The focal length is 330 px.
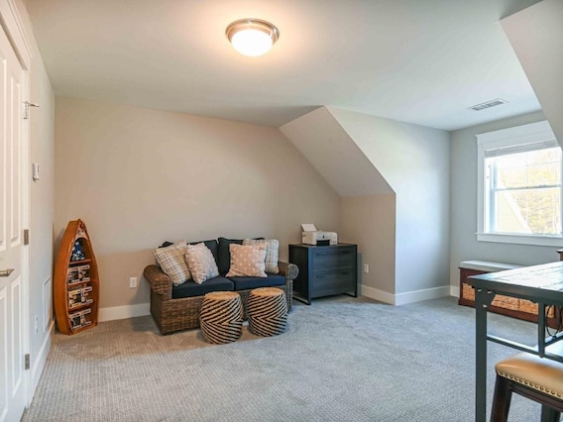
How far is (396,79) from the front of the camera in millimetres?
3117

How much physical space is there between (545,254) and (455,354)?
210 centimetres

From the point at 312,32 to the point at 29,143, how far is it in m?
1.98

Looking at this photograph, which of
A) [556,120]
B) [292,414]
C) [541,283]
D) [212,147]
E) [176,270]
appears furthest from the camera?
[212,147]

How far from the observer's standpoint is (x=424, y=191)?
4736 mm

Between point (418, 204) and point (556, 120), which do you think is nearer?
point (556, 120)

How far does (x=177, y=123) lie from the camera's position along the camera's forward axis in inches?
163

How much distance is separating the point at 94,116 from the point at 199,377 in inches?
117

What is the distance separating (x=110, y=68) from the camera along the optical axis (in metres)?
2.85

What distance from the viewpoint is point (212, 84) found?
10.5ft

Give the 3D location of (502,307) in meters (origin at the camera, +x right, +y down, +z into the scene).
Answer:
(2.59, 1.13, 3.96)

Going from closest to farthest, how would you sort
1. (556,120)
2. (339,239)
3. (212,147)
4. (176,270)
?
1. (556,120)
2. (176,270)
3. (212,147)
4. (339,239)

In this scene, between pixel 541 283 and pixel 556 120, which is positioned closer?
pixel 541 283

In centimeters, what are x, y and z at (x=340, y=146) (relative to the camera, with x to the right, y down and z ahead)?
(76, -84, 435)

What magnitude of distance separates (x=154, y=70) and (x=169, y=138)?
4.20 ft

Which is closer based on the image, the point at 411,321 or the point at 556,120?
the point at 556,120

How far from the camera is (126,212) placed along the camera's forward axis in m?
3.83

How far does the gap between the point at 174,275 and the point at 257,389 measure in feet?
5.22

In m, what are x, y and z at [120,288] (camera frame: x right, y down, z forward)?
(-1.83, 0.88, 3.77)

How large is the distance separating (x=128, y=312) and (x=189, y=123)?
7.80ft

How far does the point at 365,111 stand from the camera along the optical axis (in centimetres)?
412

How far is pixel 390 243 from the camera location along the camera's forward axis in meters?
4.51

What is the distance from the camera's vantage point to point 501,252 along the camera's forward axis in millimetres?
4395
